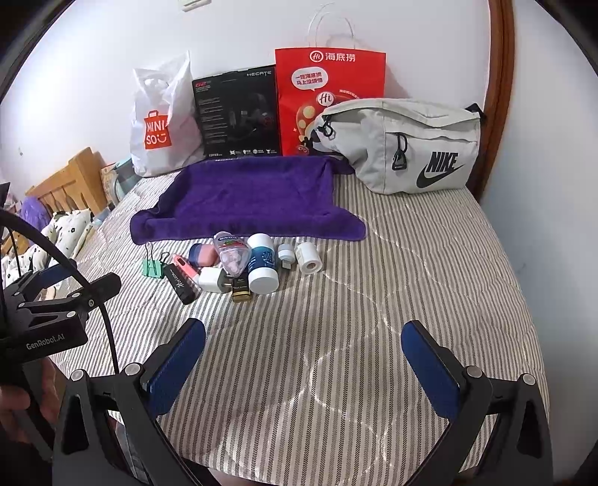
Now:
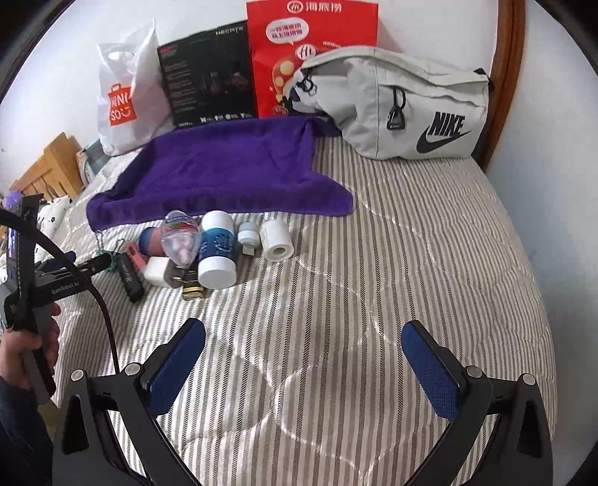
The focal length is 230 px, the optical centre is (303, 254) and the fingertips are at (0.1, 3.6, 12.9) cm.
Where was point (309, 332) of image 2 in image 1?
[335, 324]
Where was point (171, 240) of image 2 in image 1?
[222, 255]
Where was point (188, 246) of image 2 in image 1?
[237, 260]
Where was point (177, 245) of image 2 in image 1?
[226, 259]
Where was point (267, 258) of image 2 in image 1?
[302, 271]
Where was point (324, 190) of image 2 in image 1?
[342, 221]
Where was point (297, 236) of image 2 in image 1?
[323, 256]
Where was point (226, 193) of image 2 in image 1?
[261, 220]
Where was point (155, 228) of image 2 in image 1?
[202, 244]
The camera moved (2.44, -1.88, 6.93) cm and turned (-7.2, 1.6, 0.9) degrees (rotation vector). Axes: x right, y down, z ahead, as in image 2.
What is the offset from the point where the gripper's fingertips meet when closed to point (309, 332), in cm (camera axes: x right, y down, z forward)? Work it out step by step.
Match in image 1: (335, 324)
Lens distortion: small
Corrected for the turn = (335, 324) rotated by (7.2, -1.6, -0.9) degrees = (328, 293)
Parallax in y = 293 - 332 = -39 px
Pixels from centre = 293 - 254 = 39 px
Depth = (focal length * move down - pixels from centre * move ahead) / parallax = (230 * (-1.88) - 39 * 6.93) / (-39) = (-432.4 - 270.27) / (-39) = -702.67 / (-39) = 18.0 cm
Right of the camera ~ 0.4 cm
Down from the camera ~ 6.3 cm
From the fingertips = (right, down, depth) - fingertips = (0.4, 6.3, 18.0) - (0.1, 3.6, 12.9) = (0.3, 2.7, 5.1) cm
Is that point where the fingertips would close? no
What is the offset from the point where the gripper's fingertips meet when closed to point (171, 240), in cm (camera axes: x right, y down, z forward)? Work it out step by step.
Match in image 1: (222, 255)
Lens distortion: too large to triangulate
Depth by eye ~ 19.1 cm
Right of the camera ~ -12.4 cm
Down from the camera ~ -1.3 cm
From the fingertips = (right, down, depth) - fingertips = (-12.4, -1.3, 19.1) - (0.1, 3.6, 12.9) = (-12.5, -4.9, 6.2) cm
Is that point where the fingertips would close? no
